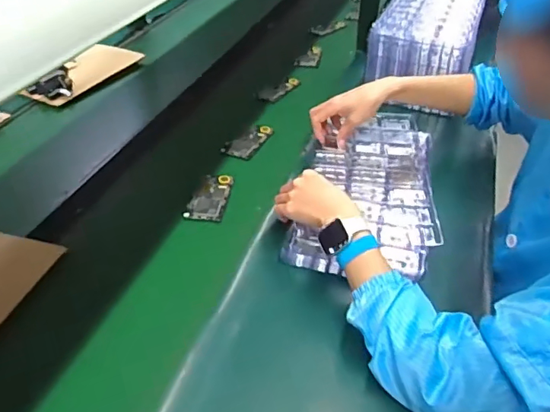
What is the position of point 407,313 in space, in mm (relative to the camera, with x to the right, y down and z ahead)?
(150, 122, 563)

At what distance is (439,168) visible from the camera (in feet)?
3.293

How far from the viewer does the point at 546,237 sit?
64.8cm

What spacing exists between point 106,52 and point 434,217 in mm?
913

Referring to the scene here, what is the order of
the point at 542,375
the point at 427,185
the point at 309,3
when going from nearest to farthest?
the point at 542,375
the point at 427,185
the point at 309,3

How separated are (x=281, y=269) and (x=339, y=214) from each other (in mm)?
141

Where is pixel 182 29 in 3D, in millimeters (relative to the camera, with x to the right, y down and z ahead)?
(-294, -561, 1565)

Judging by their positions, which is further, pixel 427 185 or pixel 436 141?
pixel 436 141

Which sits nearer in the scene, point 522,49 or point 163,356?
point 522,49

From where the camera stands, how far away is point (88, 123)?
3.665 ft

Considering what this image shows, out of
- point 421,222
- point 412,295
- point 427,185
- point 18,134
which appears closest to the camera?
point 412,295

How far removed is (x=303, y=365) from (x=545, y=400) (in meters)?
0.268

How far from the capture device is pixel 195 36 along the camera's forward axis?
1486mm

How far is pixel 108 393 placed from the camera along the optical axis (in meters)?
0.612

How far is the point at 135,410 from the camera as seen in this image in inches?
23.88

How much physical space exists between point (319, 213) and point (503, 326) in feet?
0.875

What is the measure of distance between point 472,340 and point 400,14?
32.51 inches

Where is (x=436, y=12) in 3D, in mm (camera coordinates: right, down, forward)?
(365, -438, 1127)

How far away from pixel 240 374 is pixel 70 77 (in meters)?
0.851

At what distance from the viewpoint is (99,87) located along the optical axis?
118.8 centimetres

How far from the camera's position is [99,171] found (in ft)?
3.025

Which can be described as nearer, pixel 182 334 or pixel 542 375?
pixel 542 375

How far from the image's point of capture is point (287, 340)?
65.0cm
